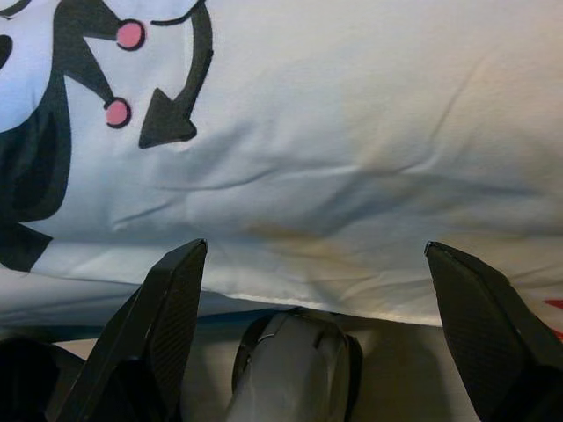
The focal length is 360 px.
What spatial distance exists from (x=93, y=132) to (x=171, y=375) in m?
0.112

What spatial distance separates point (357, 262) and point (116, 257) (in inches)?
5.15

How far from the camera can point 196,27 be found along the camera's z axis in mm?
127

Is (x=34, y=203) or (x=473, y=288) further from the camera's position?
(x=34, y=203)

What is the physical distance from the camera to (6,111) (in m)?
0.150

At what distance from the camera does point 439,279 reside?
0.105 metres

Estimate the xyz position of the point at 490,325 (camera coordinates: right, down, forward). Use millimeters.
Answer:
(45, 26, 77)

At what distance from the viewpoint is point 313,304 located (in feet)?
0.639

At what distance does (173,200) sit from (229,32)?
0.234 feet

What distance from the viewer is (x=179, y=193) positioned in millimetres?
152

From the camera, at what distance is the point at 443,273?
0.334ft

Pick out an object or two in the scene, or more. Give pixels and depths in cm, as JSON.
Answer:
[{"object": "hem", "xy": [307, 302], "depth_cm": 19.6}]

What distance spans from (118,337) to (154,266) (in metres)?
0.021

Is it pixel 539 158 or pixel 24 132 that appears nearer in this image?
pixel 539 158

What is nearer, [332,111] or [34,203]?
[332,111]

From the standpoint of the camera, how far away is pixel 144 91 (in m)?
0.137

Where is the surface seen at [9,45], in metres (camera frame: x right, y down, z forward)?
(-0.114, -0.068, 0.149)

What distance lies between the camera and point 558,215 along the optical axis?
0.116m
